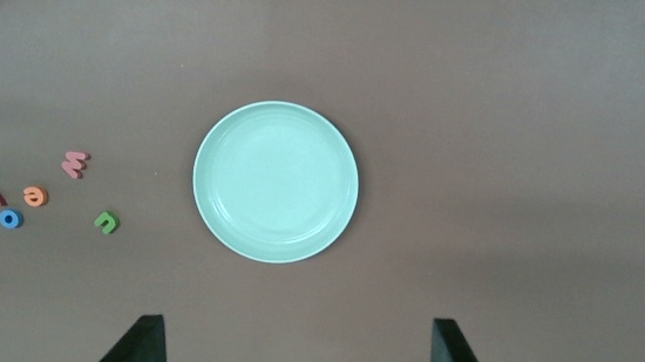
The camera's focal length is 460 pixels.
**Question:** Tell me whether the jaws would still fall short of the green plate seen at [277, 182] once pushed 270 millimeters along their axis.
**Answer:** Yes

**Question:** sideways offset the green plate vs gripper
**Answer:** Left: 53 millimeters

